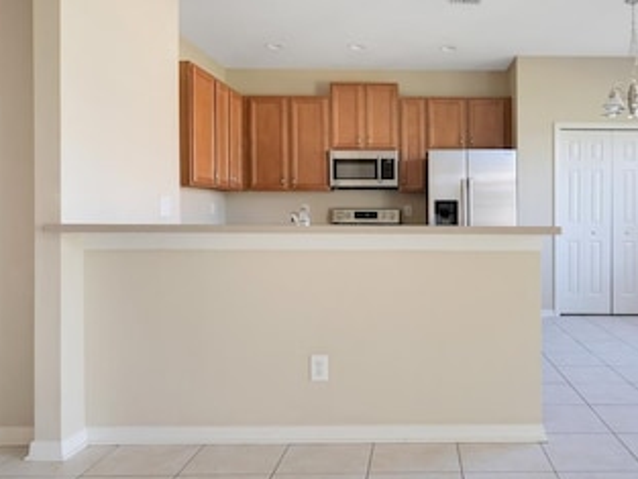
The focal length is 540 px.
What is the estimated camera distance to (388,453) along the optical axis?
2.49 meters

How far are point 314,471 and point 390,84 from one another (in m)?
4.29

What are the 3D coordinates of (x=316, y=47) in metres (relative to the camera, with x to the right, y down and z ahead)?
(0.02, -1.84, 5.19)

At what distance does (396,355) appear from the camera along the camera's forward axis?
8.48 ft

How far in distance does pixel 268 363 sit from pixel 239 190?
365 centimetres

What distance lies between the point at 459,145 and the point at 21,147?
398 cm

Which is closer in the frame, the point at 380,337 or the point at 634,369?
the point at 380,337

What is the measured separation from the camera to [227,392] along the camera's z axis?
2.76 m

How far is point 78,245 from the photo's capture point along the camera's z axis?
9.09 feet

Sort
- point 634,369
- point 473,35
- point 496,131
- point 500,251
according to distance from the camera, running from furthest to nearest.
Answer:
point 496,131, point 473,35, point 634,369, point 500,251

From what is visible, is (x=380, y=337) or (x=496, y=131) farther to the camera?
(x=496, y=131)

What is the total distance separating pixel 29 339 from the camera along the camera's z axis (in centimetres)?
284

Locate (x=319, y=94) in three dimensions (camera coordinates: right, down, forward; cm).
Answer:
(5, -160, 599)

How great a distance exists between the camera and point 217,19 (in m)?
4.58

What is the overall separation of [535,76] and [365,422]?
13.2 ft

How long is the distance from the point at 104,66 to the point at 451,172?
3351mm

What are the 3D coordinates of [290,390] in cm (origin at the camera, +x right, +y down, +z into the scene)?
(-10, 70, 270)

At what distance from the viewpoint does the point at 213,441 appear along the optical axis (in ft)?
9.10

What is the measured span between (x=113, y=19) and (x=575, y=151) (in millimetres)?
4232

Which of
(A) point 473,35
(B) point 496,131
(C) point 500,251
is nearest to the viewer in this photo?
(C) point 500,251

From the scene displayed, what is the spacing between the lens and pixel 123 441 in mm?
2857

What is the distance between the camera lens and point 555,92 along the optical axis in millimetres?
5055

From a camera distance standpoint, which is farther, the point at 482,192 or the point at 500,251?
the point at 482,192
